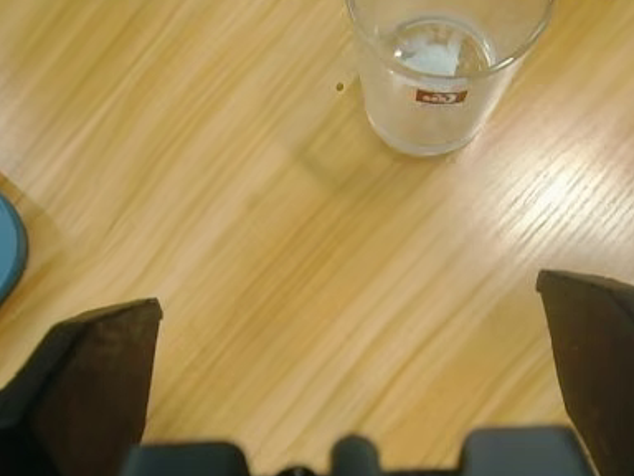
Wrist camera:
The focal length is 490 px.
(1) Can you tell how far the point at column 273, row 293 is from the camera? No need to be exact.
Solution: Around 256 mm.
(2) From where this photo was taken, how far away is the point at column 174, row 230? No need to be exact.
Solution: Around 268 mm.
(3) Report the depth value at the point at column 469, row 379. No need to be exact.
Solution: Around 236 mm.
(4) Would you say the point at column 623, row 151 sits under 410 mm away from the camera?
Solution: Yes.
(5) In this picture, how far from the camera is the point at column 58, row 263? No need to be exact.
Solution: Around 274 mm.
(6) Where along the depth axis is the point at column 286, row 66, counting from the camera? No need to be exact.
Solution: Around 272 mm.
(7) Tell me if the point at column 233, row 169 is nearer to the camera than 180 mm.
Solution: No.
